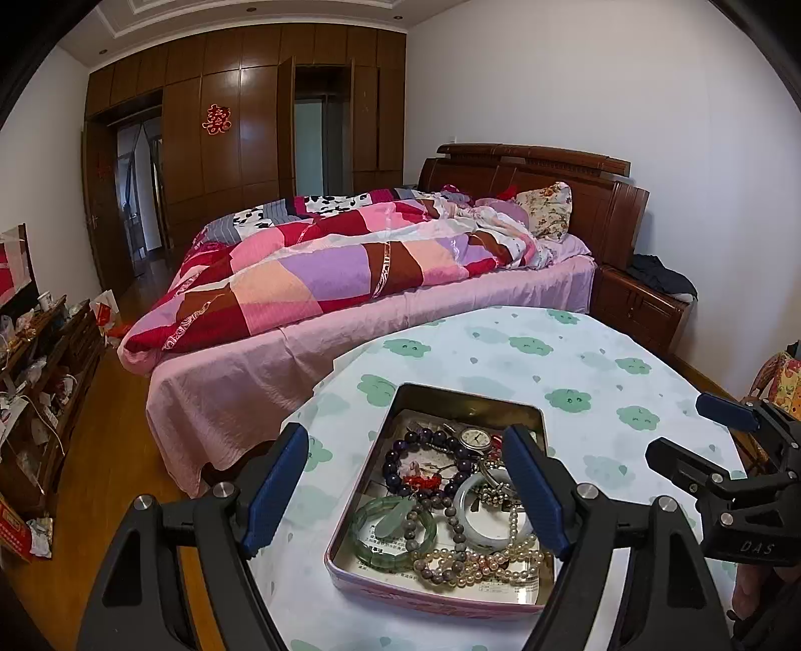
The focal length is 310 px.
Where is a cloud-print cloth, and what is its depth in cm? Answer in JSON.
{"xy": [576, 366], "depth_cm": 39.6}
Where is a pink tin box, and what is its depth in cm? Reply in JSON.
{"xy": [431, 599], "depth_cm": 13.2}
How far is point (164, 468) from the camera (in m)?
0.818
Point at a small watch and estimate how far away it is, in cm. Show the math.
Pixel: (476, 438)
Opposite edges: (460, 434), (490, 443)
Size in pixels = √((490 − 460)² + (443 − 434)²) = 31 px
Actual size ≈ 3.0 cm
Distance = focal length × actual size ÷ size in pixels = 310 × 3.0 ÷ 31 = 30.0 cm
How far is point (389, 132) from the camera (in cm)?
282.8
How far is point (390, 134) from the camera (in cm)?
284.5
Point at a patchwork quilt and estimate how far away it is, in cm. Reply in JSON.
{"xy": [326, 271], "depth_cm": 81.8}
